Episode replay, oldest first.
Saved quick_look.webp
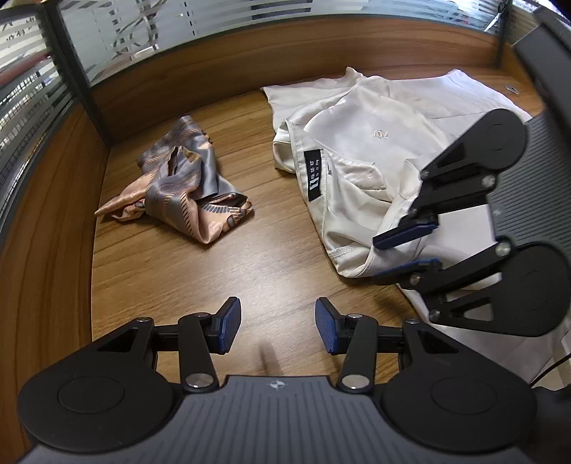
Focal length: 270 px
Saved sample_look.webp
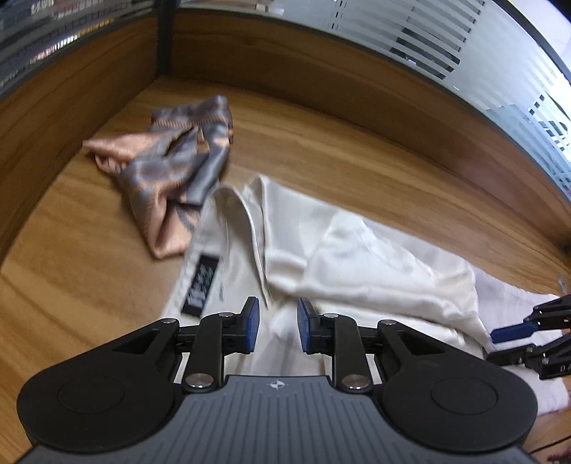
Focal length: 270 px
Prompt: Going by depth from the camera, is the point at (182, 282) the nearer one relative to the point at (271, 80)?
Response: yep

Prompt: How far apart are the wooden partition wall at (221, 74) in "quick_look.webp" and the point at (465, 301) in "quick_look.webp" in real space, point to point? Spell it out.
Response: forty-nine centimetres

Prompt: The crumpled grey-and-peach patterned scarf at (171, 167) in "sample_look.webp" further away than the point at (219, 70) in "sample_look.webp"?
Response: nope

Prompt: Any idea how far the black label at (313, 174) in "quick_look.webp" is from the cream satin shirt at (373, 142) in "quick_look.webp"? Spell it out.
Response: thirteen centimetres

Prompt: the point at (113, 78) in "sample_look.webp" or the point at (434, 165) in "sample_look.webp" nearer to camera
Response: the point at (113, 78) in "sample_look.webp"

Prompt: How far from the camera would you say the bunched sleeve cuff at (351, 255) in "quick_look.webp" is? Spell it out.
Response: twenty-two centimetres

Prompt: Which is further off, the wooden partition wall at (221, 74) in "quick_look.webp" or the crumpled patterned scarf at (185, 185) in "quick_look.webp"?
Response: the wooden partition wall

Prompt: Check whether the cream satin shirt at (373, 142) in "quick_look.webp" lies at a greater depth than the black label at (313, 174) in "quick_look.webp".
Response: yep

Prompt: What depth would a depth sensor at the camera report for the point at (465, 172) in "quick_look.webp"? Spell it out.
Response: thirteen centimetres

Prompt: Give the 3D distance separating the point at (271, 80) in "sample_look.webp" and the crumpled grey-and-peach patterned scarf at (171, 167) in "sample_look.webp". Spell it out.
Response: twenty-six centimetres

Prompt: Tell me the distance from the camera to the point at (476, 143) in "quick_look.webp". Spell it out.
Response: twelve centimetres

